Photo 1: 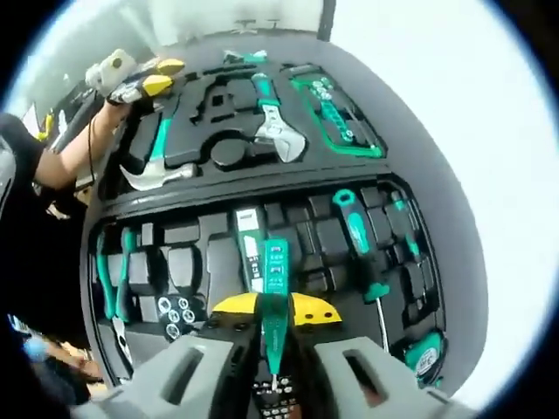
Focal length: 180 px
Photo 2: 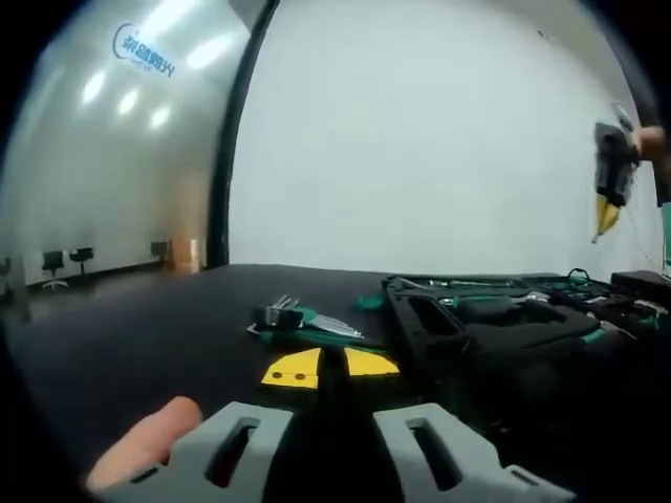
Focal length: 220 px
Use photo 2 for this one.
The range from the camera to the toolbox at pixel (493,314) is seven inches.
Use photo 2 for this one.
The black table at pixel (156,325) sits seven inches from the camera.
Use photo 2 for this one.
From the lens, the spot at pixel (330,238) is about twenty-five inches away.
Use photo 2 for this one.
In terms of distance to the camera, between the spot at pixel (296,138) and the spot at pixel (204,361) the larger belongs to the spot at pixel (296,138).
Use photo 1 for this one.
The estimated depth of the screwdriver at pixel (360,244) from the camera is six inches.
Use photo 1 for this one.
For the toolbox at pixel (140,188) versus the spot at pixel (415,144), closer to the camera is the toolbox at pixel (140,188).
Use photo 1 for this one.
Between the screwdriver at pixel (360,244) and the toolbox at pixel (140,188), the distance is nine inches.
